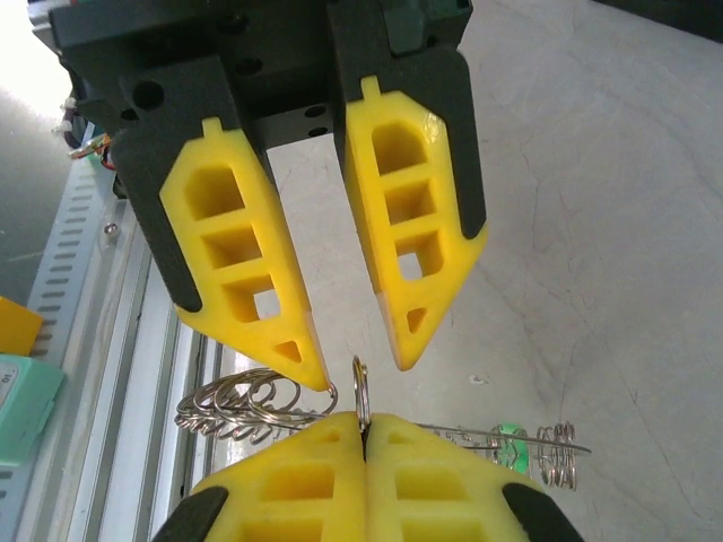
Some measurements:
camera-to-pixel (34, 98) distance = 42.2 cm
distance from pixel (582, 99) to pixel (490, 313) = 21.4 cm
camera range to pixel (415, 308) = 10.0 cm
